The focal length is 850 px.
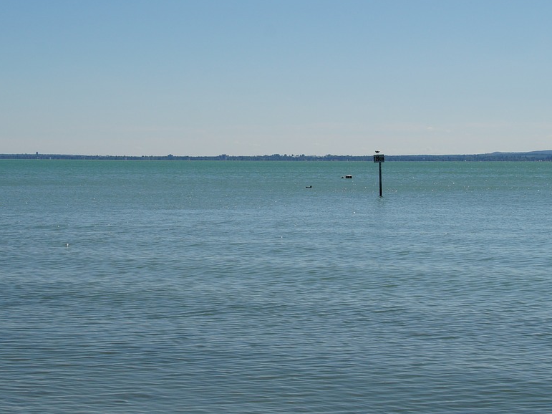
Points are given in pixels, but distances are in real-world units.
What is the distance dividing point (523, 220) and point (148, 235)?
66.5 feet

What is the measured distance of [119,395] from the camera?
37.5 ft

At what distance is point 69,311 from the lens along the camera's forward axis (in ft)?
57.7

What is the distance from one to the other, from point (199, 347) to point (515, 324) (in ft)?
20.8

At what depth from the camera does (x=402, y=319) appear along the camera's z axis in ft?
56.0

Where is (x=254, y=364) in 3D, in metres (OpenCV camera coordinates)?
(-0.34, 2.46, 13.23)

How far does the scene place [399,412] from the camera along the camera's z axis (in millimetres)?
10778

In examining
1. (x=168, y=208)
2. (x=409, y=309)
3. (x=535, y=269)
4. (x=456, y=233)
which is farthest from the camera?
(x=168, y=208)

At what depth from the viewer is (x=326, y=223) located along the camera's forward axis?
43.0 m

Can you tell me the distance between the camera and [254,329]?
15995 mm

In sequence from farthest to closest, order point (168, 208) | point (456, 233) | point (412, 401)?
point (168, 208) → point (456, 233) → point (412, 401)

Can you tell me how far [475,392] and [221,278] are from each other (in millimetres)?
11500

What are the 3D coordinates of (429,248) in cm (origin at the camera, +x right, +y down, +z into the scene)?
(551, 148, 3071)

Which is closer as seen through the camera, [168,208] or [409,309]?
[409,309]

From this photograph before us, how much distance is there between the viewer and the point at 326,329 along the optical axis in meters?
16.2

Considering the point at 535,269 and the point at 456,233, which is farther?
the point at 456,233

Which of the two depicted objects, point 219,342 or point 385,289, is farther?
point 385,289

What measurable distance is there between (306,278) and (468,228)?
18.4 m

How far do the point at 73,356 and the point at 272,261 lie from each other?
13.0 metres

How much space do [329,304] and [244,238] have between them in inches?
603

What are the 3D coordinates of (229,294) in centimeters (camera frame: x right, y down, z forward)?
(-110, 205, 1998)

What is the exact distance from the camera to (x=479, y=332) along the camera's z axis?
1576 centimetres

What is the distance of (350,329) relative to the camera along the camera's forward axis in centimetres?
1613
